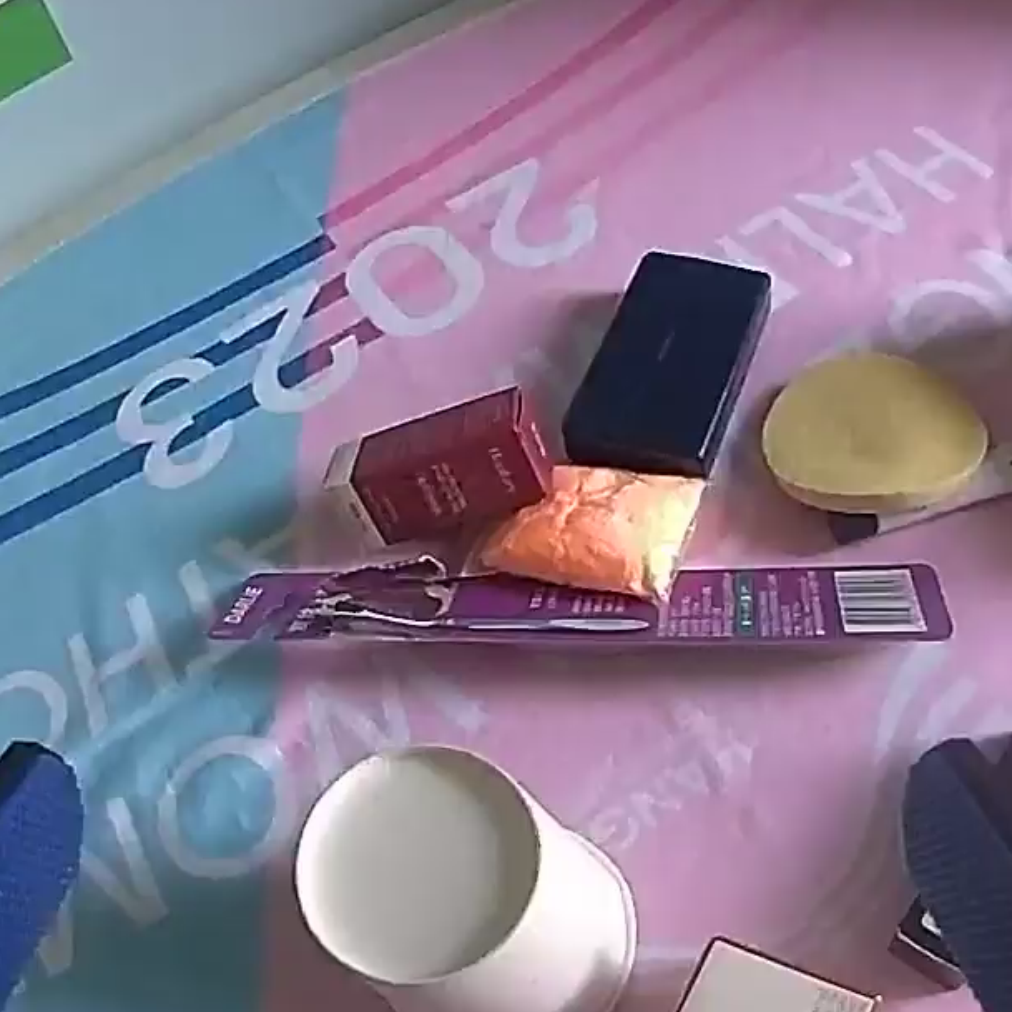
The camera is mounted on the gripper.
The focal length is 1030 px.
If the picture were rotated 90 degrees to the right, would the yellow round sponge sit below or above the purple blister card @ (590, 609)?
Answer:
below
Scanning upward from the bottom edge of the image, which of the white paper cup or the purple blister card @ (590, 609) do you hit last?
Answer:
the purple blister card
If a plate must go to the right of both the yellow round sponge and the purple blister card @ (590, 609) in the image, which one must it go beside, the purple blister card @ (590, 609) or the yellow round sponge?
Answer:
the yellow round sponge
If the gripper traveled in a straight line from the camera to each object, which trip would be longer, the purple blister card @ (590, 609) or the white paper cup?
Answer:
the purple blister card
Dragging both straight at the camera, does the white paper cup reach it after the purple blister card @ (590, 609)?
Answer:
no
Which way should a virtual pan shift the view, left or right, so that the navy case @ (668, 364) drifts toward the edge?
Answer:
left
